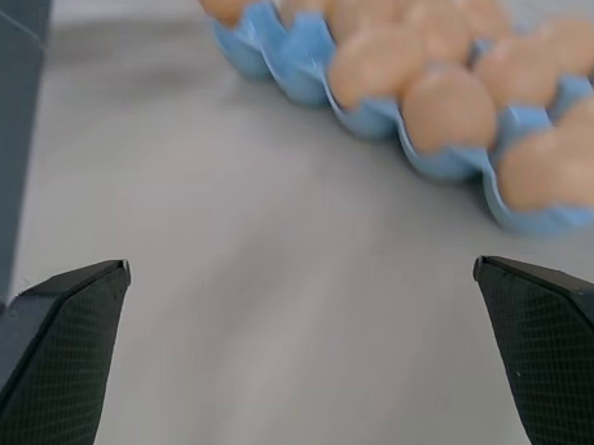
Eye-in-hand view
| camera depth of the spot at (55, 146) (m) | 0.263 |
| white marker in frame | No. |
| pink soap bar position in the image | No pink soap bar in this image. |
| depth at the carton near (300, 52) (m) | 0.289 |
